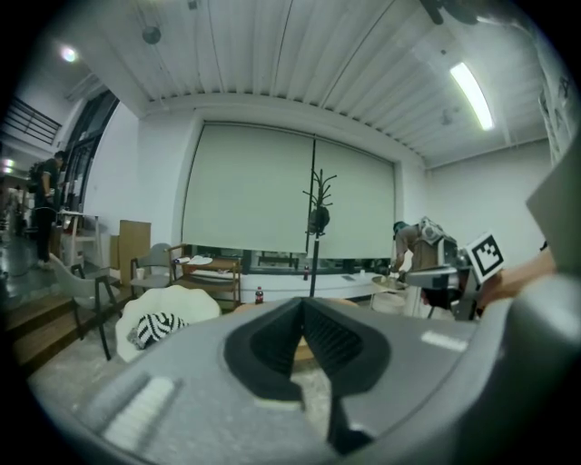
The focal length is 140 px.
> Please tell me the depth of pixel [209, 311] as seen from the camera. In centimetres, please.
84.9
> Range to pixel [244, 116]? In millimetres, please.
1527
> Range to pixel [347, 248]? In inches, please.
78.5
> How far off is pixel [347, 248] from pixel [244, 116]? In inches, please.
95.6
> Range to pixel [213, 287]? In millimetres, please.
1120
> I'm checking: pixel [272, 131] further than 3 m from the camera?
No.
